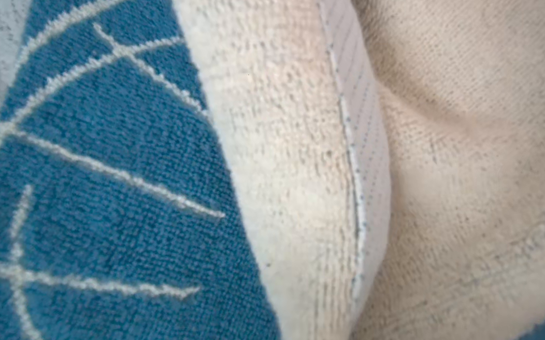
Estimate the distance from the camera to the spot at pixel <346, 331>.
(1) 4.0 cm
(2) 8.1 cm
2
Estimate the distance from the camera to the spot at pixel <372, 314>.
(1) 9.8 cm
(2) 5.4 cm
1
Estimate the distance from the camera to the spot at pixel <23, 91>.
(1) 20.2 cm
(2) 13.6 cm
2
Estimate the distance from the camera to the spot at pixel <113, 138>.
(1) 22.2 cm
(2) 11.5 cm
2
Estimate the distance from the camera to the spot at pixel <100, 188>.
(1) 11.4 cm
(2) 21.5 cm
1
